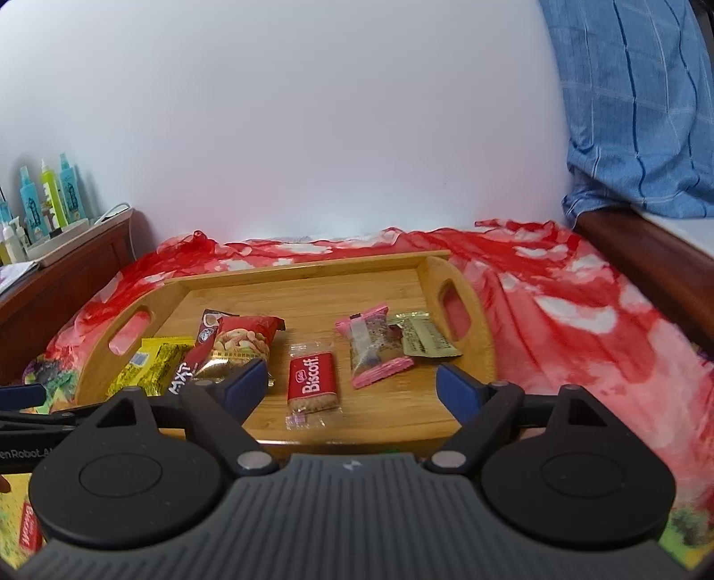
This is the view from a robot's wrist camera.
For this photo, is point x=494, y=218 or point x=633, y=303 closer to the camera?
point x=633, y=303
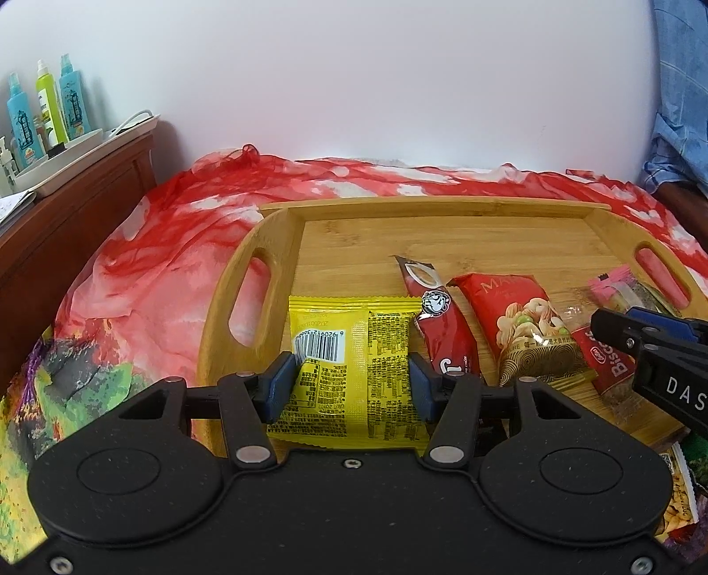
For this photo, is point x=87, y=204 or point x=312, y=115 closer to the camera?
point x=87, y=204
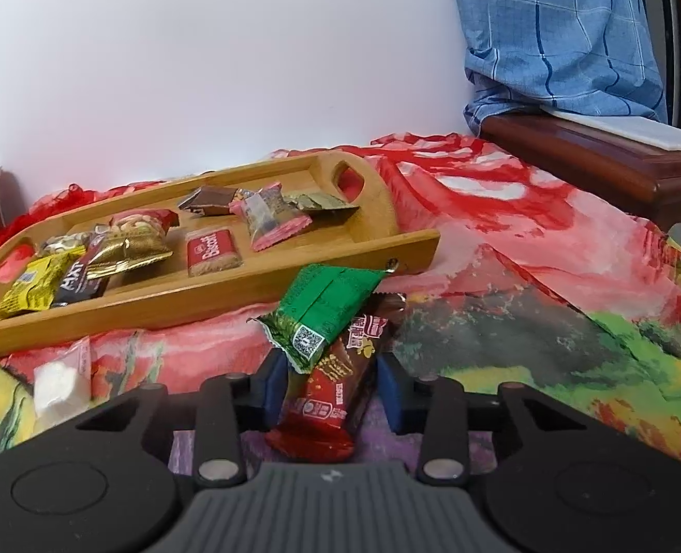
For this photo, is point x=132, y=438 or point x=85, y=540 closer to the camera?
point x=85, y=540
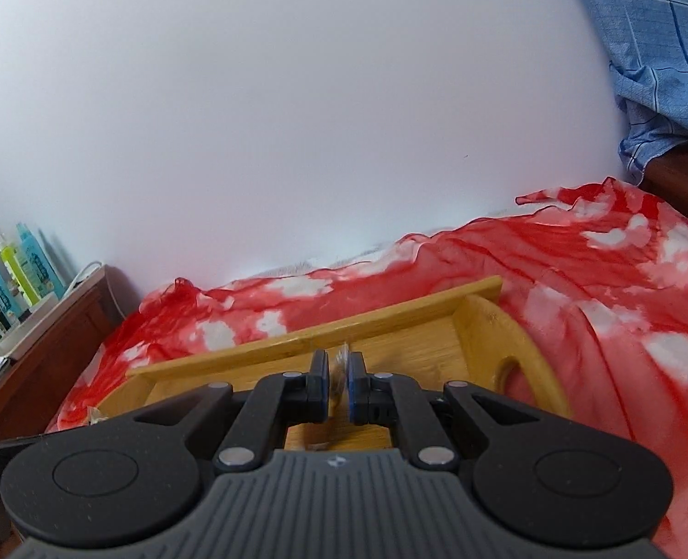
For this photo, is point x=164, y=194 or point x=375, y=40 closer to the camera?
point x=375, y=40
